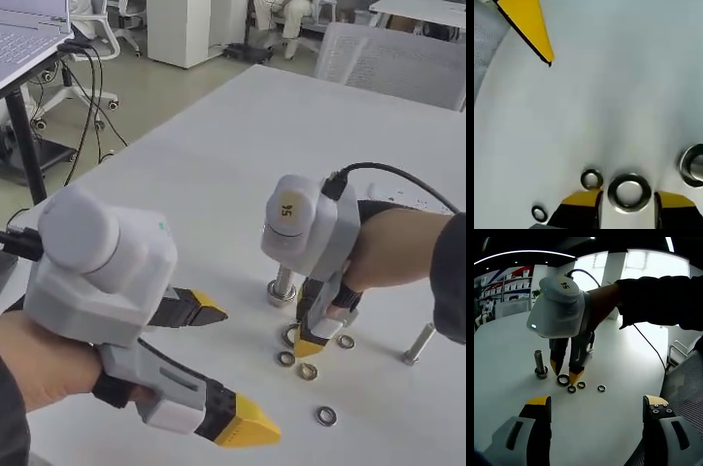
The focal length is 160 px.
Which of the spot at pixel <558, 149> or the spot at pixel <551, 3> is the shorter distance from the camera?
From the camera's viewpoint, the closer of the spot at pixel <558, 149> and the spot at pixel <551, 3> is the spot at pixel <558, 149>.
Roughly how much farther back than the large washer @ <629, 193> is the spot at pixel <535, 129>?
Seen from the camera, the spot at pixel <535, 129> lies further off than the large washer @ <629, 193> by about 0.030 meters.
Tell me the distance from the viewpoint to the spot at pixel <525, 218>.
The camera is separated from the spot at pixel <525, 218> by 0.126 meters.
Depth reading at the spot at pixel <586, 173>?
The camera is separated from the spot at pixel <586, 173> by 0.121 meters.
